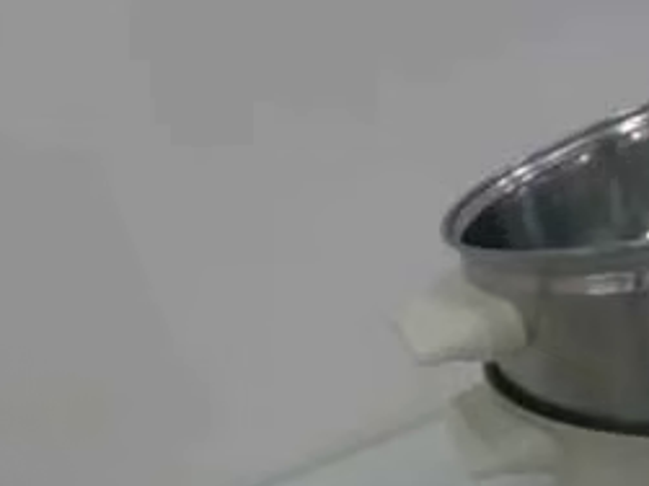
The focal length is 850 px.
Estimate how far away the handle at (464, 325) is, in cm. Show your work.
Real size ≈ 4.4 cm
Opposite edges: (420, 361), (499, 298)
Size in the image = √((499 - 420)² + (361 - 298)²) = 101 px
Distance = focal length · real size / size in the image = 850 · 4.4 / 101 = 37.0 cm
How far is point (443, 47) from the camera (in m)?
0.665
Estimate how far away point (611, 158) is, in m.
0.487
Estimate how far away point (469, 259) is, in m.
0.381
